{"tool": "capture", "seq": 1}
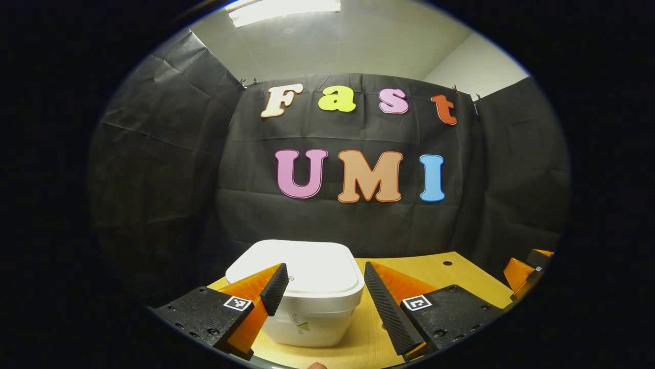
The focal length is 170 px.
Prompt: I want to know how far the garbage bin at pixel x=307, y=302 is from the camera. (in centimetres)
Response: roughly 14.9cm

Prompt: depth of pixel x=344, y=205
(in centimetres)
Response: roughly 81.4cm

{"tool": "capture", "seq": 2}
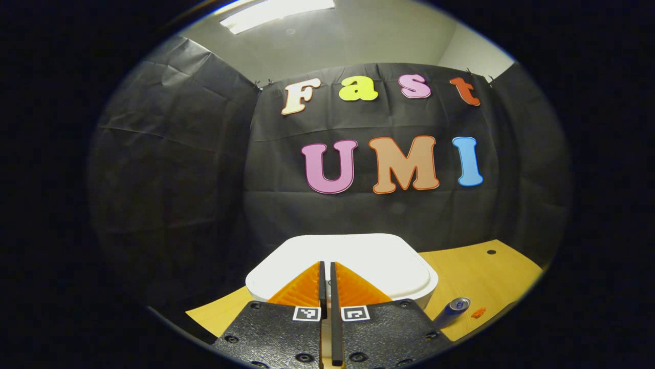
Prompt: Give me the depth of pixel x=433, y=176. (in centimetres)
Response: roughly 65.2cm

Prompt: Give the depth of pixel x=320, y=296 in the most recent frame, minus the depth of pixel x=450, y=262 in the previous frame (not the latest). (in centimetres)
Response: -45.6cm

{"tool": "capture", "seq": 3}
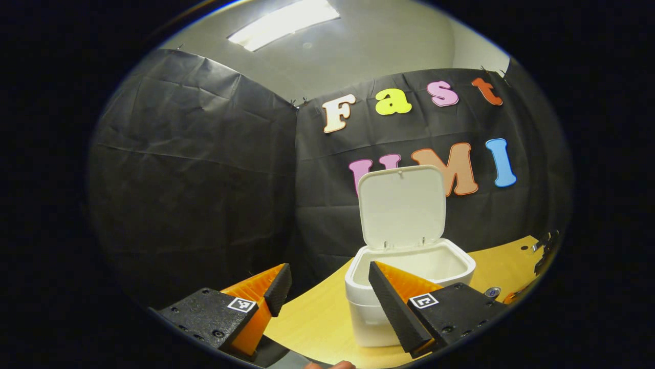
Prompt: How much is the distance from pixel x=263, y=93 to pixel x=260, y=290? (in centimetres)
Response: roughly 110.7cm

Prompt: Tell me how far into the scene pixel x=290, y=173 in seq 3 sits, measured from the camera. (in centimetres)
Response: roughly 105.1cm

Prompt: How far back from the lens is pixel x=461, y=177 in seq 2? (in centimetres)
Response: roughly 59.1cm

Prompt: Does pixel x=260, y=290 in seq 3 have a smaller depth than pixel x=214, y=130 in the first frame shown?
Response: yep

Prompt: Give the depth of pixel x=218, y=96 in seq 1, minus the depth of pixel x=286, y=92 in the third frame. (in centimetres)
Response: -123.1cm

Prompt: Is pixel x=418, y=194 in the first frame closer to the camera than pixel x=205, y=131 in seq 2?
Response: nope

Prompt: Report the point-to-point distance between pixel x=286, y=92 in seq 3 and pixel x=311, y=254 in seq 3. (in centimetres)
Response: roughly 227.8cm

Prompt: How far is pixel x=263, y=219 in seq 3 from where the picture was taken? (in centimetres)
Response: roughly 80.5cm

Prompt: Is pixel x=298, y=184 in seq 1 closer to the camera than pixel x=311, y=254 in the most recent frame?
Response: yep

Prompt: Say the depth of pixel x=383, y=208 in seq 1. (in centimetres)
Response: roughly 78.9cm

